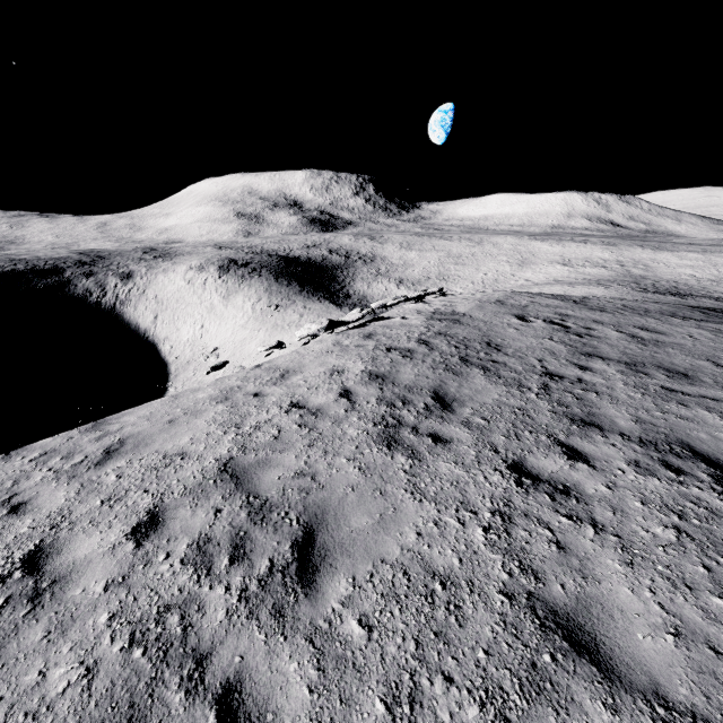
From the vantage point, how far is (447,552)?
380cm

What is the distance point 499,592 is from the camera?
3.39m

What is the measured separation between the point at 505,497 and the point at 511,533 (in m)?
0.59

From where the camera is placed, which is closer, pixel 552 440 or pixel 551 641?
pixel 551 641

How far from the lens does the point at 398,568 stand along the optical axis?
3633 mm

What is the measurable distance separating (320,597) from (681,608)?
3.25 metres

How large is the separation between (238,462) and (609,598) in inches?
180

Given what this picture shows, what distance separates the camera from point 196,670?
2.81 metres

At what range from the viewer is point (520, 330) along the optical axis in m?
11.9

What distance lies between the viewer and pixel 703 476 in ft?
16.2

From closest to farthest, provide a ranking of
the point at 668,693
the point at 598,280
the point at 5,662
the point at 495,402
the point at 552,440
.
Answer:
the point at 668,693
the point at 5,662
the point at 552,440
the point at 495,402
the point at 598,280

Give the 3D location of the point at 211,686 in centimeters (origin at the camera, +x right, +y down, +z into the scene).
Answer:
(-112, 244, 271)

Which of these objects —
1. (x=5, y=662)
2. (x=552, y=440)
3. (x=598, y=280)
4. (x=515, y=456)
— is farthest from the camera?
(x=598, y=280)

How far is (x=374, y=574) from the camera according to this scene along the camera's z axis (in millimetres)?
3576

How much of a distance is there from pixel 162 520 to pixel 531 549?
13.7 feet

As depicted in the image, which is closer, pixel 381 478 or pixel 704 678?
pixel 704 678

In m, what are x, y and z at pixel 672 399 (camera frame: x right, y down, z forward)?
(6.11, 0.74, 7.09)

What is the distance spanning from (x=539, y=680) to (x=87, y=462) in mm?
6399

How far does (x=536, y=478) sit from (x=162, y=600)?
4539mm

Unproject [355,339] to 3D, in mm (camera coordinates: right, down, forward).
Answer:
(-210, -746, 12234)

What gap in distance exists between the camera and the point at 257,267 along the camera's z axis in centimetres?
7856

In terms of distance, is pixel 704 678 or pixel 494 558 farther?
pixel 494 558

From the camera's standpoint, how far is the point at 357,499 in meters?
4.55
